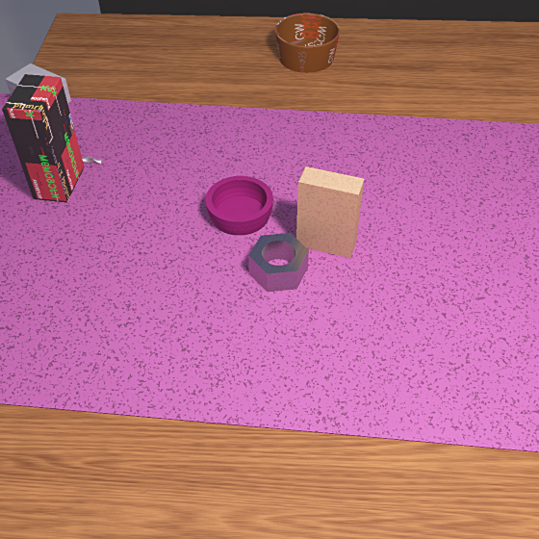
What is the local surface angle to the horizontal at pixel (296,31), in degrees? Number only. 83
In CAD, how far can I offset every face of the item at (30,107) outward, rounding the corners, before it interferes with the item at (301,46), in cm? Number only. 23
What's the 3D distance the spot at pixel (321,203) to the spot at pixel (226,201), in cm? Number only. 10
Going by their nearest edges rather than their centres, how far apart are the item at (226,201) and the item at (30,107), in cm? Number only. 12
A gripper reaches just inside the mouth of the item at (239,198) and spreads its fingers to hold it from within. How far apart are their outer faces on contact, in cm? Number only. 4
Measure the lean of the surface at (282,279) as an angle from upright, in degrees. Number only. 0
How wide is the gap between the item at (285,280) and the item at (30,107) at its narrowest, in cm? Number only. 17
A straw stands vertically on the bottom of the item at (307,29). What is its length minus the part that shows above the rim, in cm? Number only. 3
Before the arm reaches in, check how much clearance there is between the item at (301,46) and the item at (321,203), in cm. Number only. 22
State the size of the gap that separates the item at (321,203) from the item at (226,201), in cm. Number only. 3
